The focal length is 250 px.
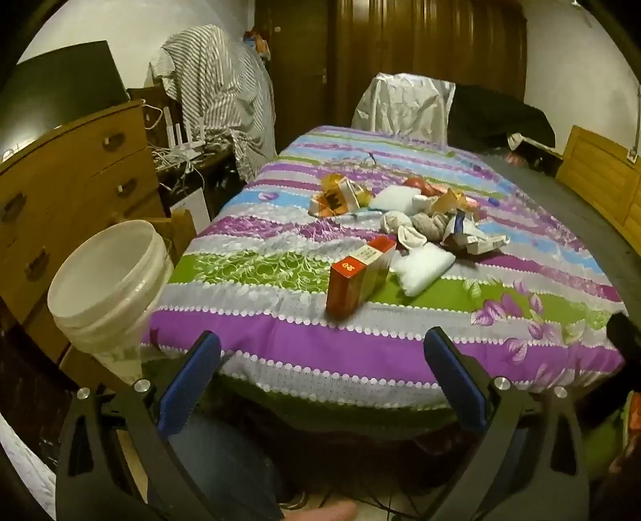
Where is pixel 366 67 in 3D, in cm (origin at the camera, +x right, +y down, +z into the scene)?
(38.1, -172.2, 161.4)

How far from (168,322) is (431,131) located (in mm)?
1867

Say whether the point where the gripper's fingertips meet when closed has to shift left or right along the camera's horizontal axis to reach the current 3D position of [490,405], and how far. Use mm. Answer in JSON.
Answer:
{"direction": "right", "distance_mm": 54}

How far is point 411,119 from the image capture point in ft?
4.71

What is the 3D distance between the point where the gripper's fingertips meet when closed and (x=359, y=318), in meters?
0.12

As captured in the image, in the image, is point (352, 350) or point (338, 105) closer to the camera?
point (352, 350)

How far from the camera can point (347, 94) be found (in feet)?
5.89

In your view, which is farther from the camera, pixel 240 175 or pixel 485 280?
pixel 240 175

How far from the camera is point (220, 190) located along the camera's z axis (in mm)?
1221

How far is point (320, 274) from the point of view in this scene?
29.6 centimetres

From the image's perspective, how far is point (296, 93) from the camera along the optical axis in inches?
86.30

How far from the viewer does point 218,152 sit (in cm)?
117.1

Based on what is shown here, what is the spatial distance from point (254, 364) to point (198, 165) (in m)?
1.13

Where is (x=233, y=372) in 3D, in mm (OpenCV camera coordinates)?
(-86, 103, 211)

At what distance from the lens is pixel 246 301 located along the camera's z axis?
254mm

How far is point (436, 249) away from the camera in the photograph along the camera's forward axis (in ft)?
1.01

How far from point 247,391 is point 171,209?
3.285ft

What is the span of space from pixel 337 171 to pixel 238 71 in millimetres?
1385

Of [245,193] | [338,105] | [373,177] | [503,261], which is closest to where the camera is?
[503,261]

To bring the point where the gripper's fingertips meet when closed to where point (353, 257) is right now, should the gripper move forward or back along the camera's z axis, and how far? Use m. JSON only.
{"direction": "forward", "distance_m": 0.103}

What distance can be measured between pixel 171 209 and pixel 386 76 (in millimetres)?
1728

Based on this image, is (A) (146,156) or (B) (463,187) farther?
(A) (146,156)

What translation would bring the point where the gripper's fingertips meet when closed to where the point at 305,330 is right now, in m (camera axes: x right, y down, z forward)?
(-0.017, 0.029, 0.105)

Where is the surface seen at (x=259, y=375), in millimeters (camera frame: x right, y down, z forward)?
(-59, 103, 208)

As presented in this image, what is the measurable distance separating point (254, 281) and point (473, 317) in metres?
0.26

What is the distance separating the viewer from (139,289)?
253mm

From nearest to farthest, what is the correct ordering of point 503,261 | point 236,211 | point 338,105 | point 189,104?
1. point 503,261
2. point 236,211
3. point 189,104
4. point 338,105
